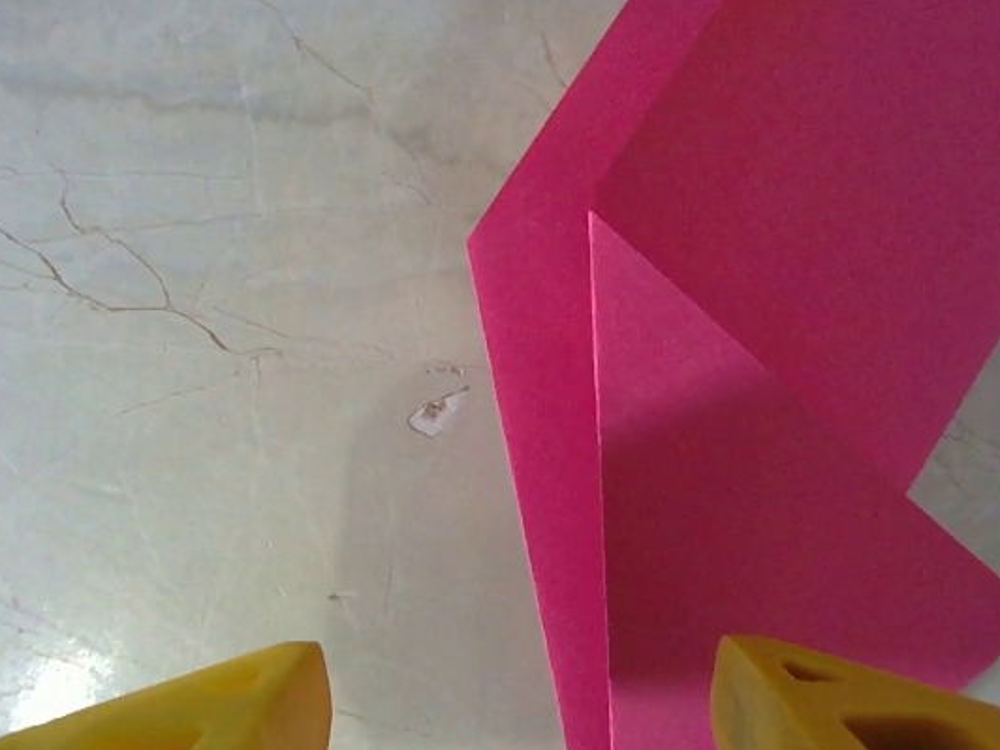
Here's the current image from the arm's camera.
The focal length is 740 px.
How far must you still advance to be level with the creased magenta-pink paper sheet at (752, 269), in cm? roughly 5.2cm
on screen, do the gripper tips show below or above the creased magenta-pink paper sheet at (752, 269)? below
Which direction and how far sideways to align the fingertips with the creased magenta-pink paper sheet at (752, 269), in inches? right by 1.5in
